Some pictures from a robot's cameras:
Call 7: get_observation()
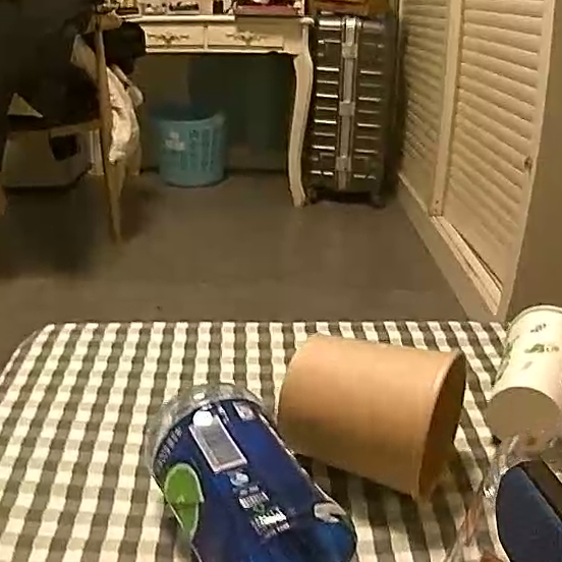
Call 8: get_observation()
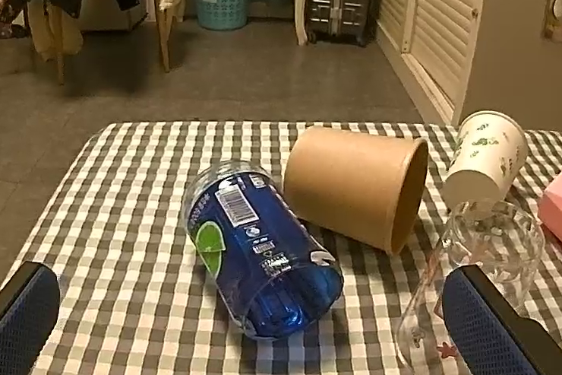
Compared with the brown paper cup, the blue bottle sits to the left in the photo.
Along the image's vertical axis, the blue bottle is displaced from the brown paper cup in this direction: down.
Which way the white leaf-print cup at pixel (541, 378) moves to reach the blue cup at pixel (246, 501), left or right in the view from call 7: left.
